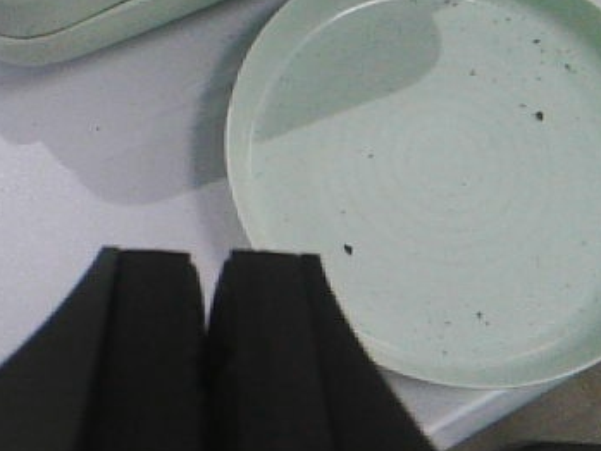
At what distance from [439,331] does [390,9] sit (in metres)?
0.14

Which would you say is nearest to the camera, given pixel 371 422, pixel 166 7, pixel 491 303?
pixel 371 422

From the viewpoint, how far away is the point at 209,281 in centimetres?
34.3

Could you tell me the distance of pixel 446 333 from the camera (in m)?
0.34

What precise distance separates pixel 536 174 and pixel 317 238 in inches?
3.75

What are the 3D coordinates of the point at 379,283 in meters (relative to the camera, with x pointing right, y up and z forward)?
(0.031, -0.022, 0.342)

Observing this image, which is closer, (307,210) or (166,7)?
(166,7)

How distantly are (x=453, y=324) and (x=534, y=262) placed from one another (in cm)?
4.2

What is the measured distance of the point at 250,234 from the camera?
1.064 ft

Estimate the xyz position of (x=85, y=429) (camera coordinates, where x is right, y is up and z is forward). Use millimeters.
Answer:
(-19, -18, 77)

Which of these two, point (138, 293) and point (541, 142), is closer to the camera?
point (138, 293)

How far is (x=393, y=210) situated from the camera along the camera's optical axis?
0.35 m

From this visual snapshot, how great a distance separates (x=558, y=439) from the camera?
110.4cm

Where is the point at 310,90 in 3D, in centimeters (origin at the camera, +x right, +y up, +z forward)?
(0.5, 5.8, 36.0)

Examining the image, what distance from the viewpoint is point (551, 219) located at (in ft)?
1.17

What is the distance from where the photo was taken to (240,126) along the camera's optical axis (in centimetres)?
34.4

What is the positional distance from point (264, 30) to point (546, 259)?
0.14 metres

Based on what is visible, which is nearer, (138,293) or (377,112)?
(138,293)

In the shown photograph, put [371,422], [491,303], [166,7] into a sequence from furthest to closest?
[491,303] → [166,7] → [371,422]

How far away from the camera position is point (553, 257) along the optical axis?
0.35m

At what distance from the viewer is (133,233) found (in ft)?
1.12

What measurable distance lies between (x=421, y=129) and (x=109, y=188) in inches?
5.24
